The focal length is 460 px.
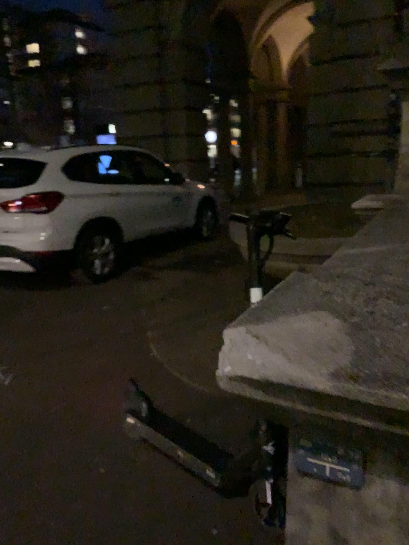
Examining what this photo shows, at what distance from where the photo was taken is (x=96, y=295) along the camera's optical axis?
4.59m

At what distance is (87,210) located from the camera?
4984mm

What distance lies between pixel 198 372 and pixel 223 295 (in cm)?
153

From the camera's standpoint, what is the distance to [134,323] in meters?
3.81

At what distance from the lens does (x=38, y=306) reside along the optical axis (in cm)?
427

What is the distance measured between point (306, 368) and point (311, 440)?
5.3 inches

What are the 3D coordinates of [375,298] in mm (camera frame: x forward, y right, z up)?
(890, 334, -61)

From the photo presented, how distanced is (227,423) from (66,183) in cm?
343

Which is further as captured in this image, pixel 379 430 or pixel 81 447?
pixel 81 447

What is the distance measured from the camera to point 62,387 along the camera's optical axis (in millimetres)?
2777

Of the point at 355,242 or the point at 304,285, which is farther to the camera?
the point at 355,242

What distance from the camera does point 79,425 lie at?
2377 millimetres

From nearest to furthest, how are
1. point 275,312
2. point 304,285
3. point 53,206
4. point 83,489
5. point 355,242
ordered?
point 275,312 → point 304,285 → point 355,242 → point 83,489 → point 53,206

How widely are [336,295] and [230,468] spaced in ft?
3.78

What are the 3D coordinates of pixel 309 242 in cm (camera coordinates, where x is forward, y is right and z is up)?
(289, 67, 15)

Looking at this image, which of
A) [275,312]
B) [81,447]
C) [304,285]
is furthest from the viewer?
[81,447]

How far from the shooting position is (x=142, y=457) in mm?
2109

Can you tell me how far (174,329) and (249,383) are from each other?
2986 millimetres

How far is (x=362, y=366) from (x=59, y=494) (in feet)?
5.63

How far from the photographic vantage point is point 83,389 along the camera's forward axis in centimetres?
275

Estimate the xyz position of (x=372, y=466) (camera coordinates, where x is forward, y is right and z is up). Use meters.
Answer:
(0.68, 0.25, -0.30)

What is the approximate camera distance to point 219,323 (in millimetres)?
3695

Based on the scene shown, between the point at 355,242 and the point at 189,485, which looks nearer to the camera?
the point at 355,242
